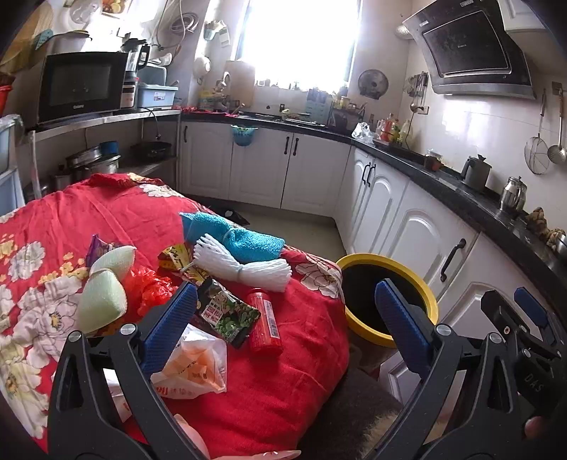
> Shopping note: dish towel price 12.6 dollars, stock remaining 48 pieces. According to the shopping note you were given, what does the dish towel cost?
12.6 dollars
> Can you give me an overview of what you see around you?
I'm in a bright kitchen with white cabinets, a dark countertop running along two walls and a window at the back. In front of me is a table draped in a red cloth, with rolled cloths, wrappers and plastic bags scattered on it. My black gripper parts are visible at the bottom of the view.
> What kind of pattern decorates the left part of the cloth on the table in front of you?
It has a floral pattern with large pale flowers and smaller yellow ones.
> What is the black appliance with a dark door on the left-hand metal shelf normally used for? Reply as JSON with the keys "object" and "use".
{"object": "microwave", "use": "heating food"}
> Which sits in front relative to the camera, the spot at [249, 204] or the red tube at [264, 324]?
The red tube at [264, 324].
